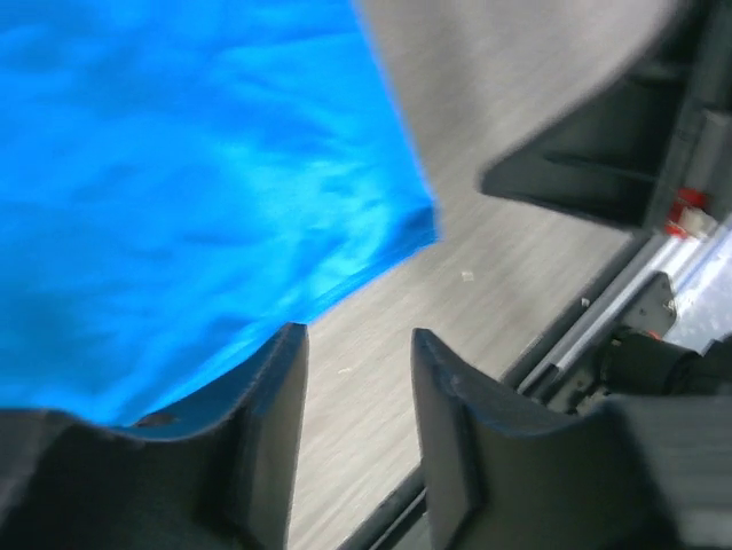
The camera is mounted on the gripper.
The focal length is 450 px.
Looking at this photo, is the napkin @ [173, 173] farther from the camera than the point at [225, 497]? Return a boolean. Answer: true
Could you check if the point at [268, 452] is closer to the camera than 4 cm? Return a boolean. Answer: false
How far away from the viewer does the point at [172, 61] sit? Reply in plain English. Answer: The point at [172, 61] appears at a camera distance of 0.20 m.
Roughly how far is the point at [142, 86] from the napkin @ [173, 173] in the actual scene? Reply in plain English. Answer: The Euclidean distance from the point at [142, 86] to the napkin @ [173, 173] measures 0.04 m.
